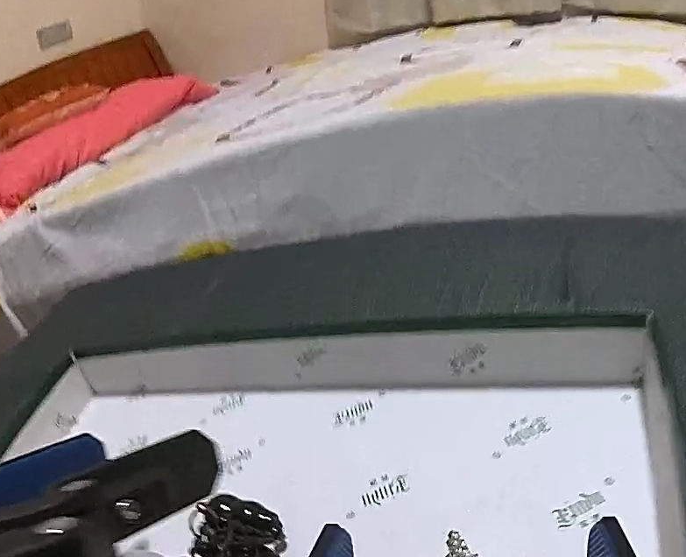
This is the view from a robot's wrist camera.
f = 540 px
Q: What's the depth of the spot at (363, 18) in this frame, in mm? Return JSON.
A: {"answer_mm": 1713}
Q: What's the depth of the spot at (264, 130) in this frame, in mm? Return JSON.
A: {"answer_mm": 623}
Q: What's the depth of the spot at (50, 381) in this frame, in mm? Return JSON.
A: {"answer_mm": 295}
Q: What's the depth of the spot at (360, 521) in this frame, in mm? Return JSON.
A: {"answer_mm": 177}
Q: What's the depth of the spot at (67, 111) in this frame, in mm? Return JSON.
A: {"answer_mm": 1326}
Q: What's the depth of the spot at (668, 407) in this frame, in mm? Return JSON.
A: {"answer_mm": 144}
